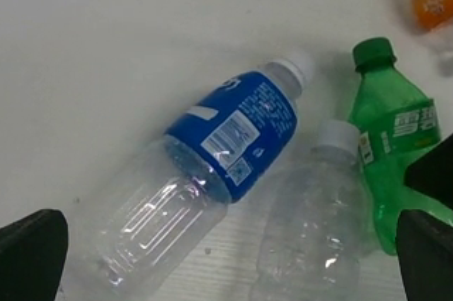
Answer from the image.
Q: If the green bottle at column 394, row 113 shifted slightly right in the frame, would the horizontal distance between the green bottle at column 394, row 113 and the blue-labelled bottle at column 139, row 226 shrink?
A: No
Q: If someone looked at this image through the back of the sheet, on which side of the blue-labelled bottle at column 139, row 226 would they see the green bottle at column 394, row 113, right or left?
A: Left
